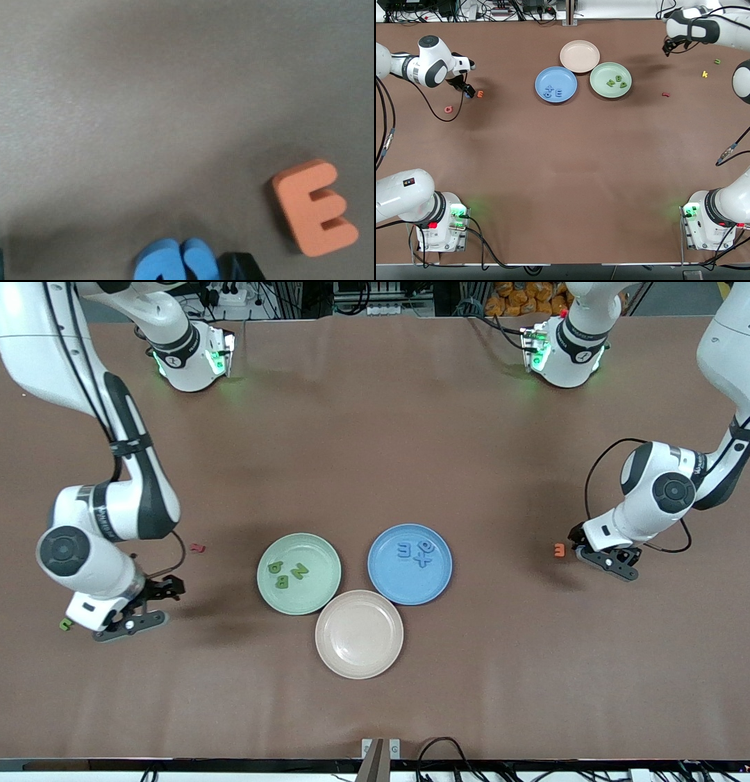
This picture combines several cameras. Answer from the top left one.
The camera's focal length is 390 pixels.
**Are my finger tips less than 6 centimeters off from the orange letter near <315, 208>?**
no

